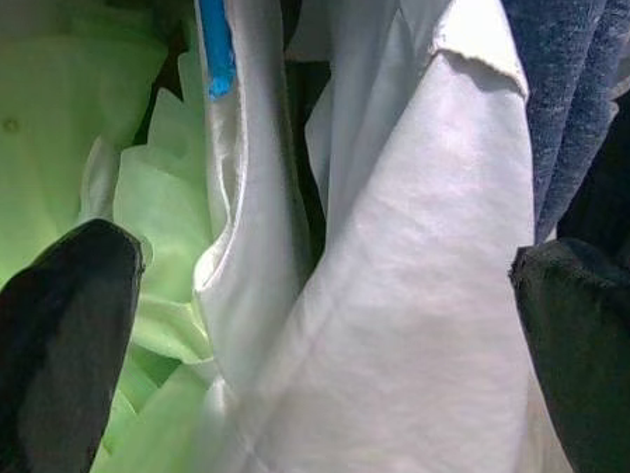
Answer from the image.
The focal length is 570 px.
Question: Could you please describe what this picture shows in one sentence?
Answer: Two dark gripper fingers frame a close-up view of soft, draped white material, with light green material on the left, a dark blue item at the upper right and a small bright blue piece near the top.

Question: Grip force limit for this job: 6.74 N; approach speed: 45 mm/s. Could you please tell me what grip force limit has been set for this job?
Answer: The grip force limit is set to 6.74 N.

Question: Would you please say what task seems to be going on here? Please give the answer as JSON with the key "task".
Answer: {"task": "handling hanging or bunched cloth items with a gripper"}

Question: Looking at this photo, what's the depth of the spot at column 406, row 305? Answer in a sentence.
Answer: Looking through the camera, the spot at column 406, row 305 is about 5.4 inches away.

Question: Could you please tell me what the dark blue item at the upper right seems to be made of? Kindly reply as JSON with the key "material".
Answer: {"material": "fabric"}

